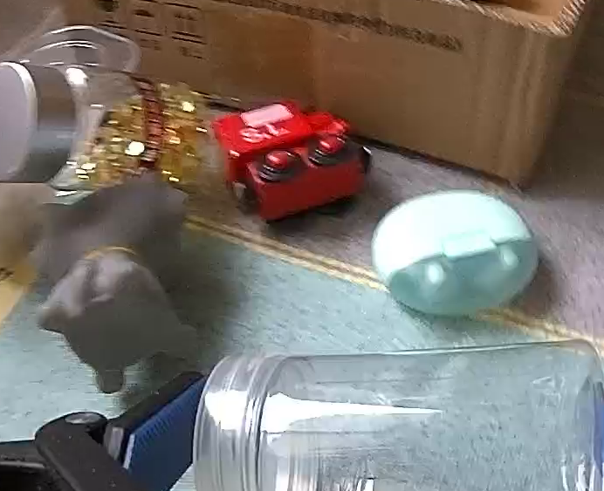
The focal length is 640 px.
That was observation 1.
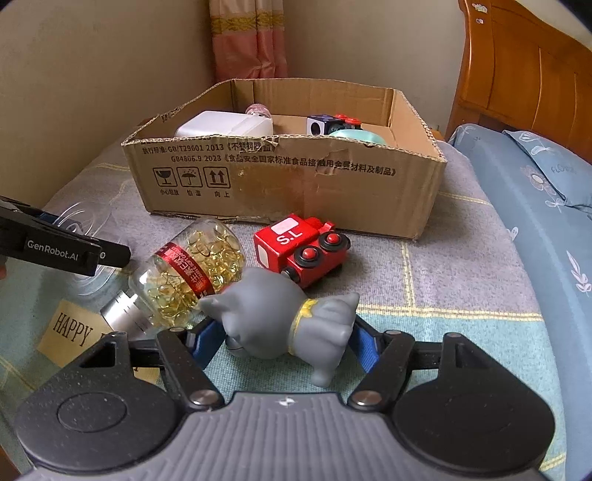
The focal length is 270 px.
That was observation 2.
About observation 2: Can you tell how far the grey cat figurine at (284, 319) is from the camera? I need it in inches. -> About 4.6 inches
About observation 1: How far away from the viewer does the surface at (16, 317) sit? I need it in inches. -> About 9.2 inches
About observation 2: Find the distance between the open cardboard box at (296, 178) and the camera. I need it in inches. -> About 7.3 inches
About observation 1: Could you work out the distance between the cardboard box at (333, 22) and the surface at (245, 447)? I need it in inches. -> About 7.0 inches
